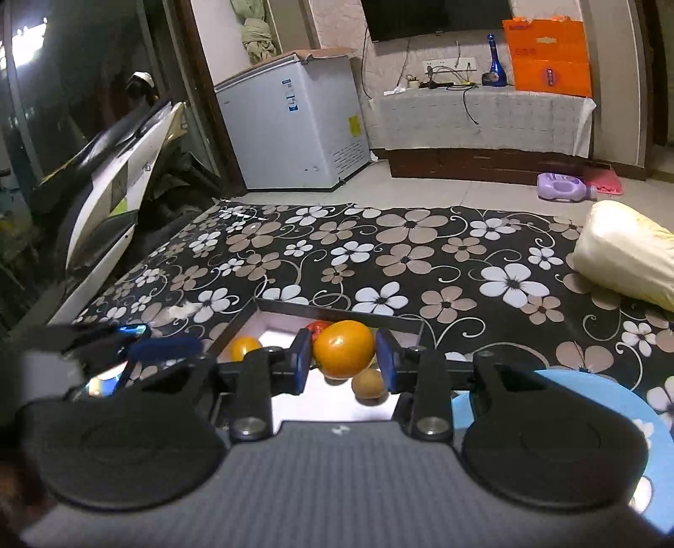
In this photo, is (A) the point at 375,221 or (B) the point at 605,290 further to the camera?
(A) the point at 375,221

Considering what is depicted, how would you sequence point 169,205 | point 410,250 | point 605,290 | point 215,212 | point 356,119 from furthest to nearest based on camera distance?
point 356,119
point 169,205
point 215,212
point 410,250
point 605,290

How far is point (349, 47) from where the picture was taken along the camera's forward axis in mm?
1850

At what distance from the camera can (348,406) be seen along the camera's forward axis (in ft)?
0.747

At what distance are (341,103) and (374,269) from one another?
1.788m

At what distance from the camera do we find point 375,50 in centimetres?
179.3

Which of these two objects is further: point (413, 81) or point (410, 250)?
point (413, 81)

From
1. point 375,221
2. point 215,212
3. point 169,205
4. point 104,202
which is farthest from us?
point 169,205

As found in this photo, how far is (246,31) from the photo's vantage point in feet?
6.308

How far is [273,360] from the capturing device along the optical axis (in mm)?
96

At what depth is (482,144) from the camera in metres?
1.456

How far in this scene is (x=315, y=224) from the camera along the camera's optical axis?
0.519 meters

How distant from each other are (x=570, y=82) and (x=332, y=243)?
146.6 centimetres

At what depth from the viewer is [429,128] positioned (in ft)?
5.146

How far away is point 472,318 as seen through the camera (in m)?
0.273

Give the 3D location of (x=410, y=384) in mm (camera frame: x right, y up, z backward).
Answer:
(21, -39, -91)

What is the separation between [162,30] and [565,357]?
110.71 inches

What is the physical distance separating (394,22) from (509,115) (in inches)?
38.83

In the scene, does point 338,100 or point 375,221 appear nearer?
point 375,221

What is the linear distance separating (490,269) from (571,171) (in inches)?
56.79

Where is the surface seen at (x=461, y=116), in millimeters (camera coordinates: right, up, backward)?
(621, 745, -1424)

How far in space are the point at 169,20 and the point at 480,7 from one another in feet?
7.076

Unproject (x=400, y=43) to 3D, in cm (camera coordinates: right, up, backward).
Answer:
(38.5, 142.0, -168.1)
